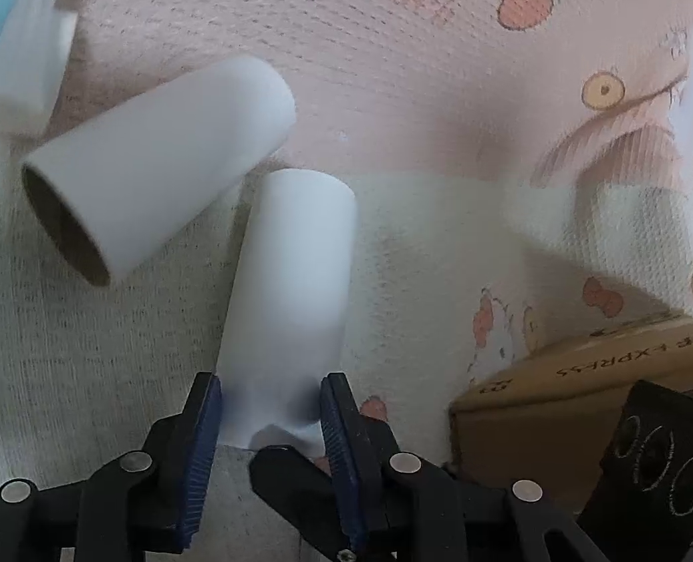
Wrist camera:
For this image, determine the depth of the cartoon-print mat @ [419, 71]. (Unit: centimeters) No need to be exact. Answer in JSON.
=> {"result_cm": 25}
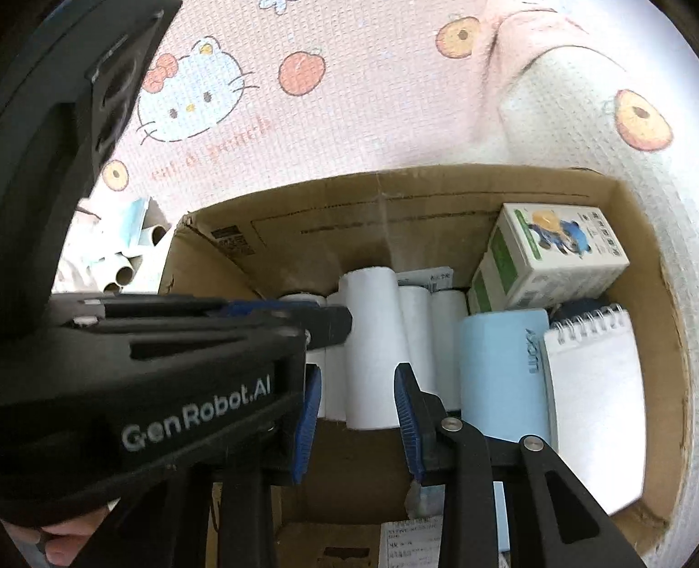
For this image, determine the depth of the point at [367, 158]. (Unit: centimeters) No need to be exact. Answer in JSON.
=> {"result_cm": 38}
